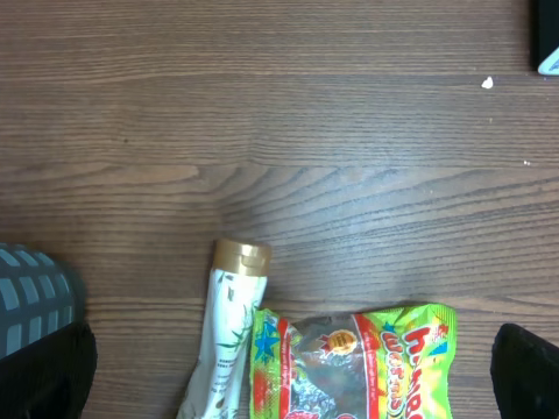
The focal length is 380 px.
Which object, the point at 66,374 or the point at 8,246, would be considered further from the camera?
the point at 8,246

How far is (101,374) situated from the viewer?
1.136 ft

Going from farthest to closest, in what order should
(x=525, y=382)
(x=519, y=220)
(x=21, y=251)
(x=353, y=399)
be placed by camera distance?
1. (x=519, y=220)
2. (x=353, y=399)
3. (x=21, y=251)
4. (x=525, y=382)

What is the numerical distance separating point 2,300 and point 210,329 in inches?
5.60

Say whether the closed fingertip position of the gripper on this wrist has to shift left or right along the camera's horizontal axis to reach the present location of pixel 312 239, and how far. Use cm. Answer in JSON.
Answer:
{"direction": "right", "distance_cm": 2.9}

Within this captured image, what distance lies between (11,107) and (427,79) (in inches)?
15.75

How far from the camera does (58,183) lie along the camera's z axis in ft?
1.177

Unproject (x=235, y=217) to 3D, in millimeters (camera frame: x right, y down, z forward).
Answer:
(-40, 7, 354)

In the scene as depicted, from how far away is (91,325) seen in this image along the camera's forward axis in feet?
1.146

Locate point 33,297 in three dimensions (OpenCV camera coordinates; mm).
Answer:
(-163, 58, 253)

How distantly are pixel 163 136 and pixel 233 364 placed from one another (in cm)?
21.4

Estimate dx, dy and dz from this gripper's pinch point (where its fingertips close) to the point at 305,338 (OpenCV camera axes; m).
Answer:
(0.020, 0.072, 0.215)

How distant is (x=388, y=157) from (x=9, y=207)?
359mm

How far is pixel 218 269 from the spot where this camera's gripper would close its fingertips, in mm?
219

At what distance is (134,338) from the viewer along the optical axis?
13.70 inches

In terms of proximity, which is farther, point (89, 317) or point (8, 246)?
point (89, 317)

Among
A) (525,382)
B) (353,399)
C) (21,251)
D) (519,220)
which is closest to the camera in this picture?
(525,382)

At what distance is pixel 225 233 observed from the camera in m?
0.353

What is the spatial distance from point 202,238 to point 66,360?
10.47 inches

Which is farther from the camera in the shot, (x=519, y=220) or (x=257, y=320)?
(x=519, y=220)

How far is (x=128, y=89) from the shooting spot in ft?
1.193

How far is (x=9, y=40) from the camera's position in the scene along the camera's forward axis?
1.210 ft

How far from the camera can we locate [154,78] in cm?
36.4

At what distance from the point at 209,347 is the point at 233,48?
0.273 m

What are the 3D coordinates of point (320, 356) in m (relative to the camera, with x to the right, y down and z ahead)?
(0.034, 0.119, 0.305)

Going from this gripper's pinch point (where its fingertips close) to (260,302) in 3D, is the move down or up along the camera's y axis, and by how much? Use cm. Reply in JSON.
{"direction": "down", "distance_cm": 4.3}

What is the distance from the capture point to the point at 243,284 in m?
0.301
